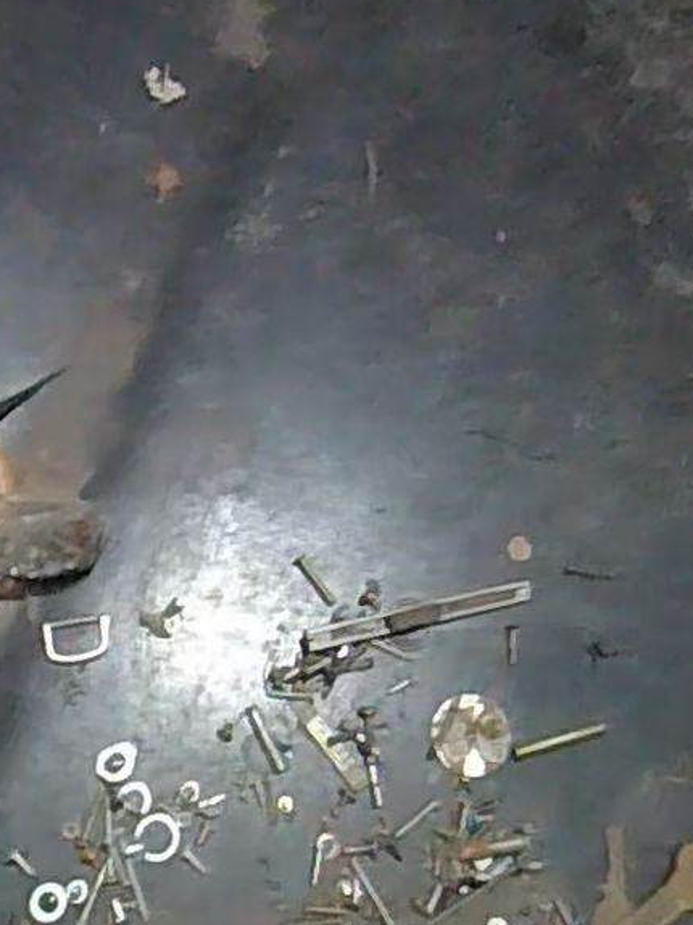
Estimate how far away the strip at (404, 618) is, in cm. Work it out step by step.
Endpoints: (301, 646), (532, 588)
True size ≈ 12.0 cm
Size in the image = sqrt((532 - 301)^2 + (646 - 588)^2) = 238 px
Focal length ≈ 1030 px
Distance = focal length * true size / size in the image = 1030 * 12.0 / 238 = 51.9 cm
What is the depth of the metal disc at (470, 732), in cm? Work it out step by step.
Endpoints: (470, 693), (470, 782)
True size ≈ 4.4 cm
Size in the image = 782 - 693 = 89 px
Distance = focal length * true size / size in the image = 1030 * 4.4 / 89 = 50.9 cm
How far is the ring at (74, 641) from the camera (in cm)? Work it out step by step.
Endpoints: (41, 640), (109, 640)
True size ≈ 3.3 cm
Size in the image = 109 - 41 = 68 px
Distance = focal length * true size / size in the image = 1030 * 3.3 / 68 = 50.0 cm
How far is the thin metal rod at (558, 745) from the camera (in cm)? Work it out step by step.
Endpoints: (510, 756), (607, 728)
True size ≈ 4.9 cm
Size in the image = sqrt((607 - 510)^2 + (756 - 728)^2) = 101 px
Distance = focal length * true size / size in the image = 1030 * 4.9 / 101 = 50.0 cm
